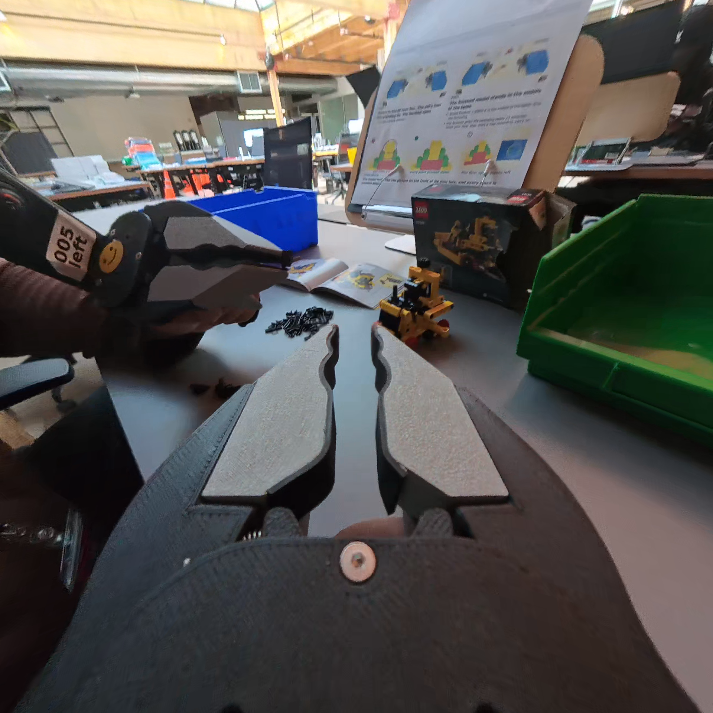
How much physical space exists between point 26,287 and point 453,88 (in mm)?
574

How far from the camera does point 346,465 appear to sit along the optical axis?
207 millimetres

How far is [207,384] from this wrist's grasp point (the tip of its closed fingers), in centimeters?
20.3

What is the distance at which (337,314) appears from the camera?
38.6cm

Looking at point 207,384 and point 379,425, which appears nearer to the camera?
point 379,425

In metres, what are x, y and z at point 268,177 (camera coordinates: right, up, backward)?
(-0.552, 1.122, -1.874)

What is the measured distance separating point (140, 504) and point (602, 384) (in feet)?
0.86

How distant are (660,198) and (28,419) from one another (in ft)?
6.78

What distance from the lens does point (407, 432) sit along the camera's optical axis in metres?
0.08

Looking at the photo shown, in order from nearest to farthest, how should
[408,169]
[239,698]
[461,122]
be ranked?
[239,698]
[461,122]
[408,169]

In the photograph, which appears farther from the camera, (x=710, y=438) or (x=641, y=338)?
(x=641, y=338)

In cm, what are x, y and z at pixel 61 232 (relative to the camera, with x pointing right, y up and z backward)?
(-19.8, 8.3, -20.0)

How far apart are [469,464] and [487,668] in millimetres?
36

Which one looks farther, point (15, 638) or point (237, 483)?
point (15, 638)

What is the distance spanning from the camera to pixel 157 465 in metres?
0.22

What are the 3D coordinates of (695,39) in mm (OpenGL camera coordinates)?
(1382, 1291, -1219)

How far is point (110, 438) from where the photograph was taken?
0.39 m

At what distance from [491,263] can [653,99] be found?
1531mm

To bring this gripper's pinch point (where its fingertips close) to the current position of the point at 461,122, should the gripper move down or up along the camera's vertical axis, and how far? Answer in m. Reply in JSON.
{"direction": "up", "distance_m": 0.314}

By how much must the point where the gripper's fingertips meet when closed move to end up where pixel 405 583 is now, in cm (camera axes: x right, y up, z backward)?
(0.8, -5.0, 10.6)

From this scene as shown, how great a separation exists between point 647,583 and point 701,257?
0.38 metres

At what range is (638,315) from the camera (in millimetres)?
326

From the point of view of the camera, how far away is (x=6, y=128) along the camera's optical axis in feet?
15.48

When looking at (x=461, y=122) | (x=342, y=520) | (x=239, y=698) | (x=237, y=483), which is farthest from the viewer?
(x=461, y=122)

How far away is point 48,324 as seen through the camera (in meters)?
0.30

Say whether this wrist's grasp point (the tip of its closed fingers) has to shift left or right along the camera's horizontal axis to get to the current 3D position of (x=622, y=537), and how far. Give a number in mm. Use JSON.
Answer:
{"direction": "right", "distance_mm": 142}

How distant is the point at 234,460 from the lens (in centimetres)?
7.1
